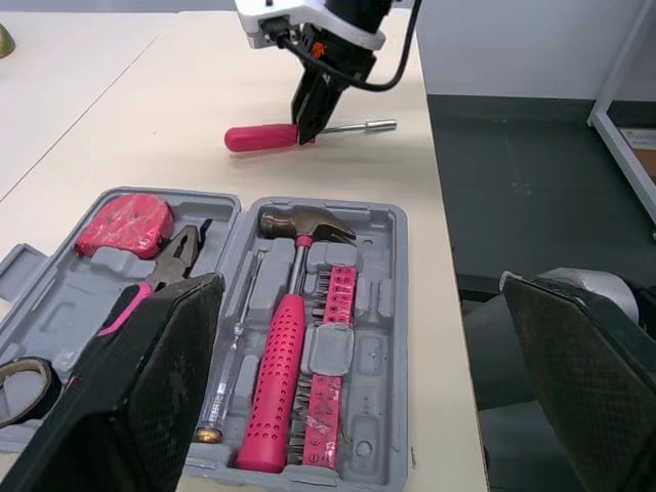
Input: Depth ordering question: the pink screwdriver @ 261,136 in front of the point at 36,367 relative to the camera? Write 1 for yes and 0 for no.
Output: 0
